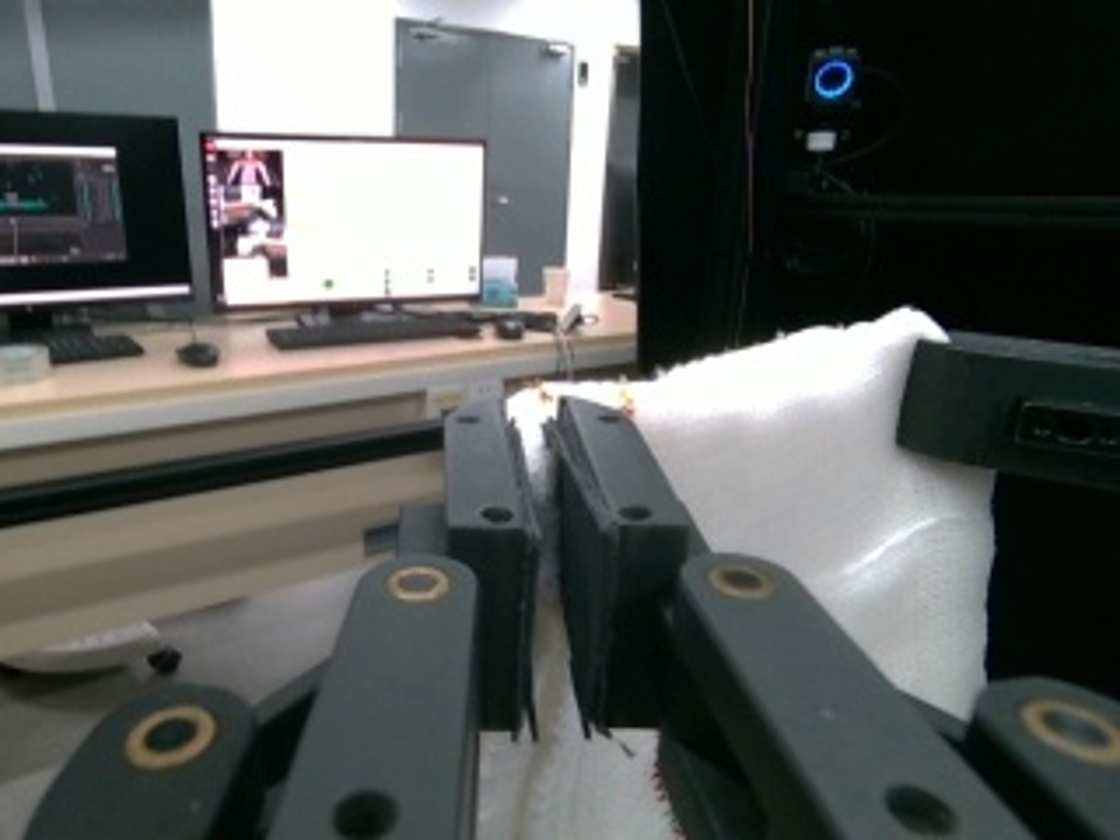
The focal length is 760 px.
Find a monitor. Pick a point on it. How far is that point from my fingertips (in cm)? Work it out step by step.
Where the fingertips would meet: pixel (517, 470), depth: about 11.4 cm
Monitor: pixel (341, 215), depth: about 160.2 cm
Ahead = object depth - fingertip depth = 160.2 - 11.4 = 148.8 cm
Right of the fingertips: about -24.5 cm
Down from the fingertips: about -44.0 cm
Straight-line distance = sqrt(ahead^2 + right^2 + down^2) = sqrt(148.8^2 + (-24.5)^2 + (-44.0)^2) = 157.1 cm
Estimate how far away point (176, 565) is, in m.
1.311
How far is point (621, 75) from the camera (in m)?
4.898
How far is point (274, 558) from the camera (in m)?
1.398
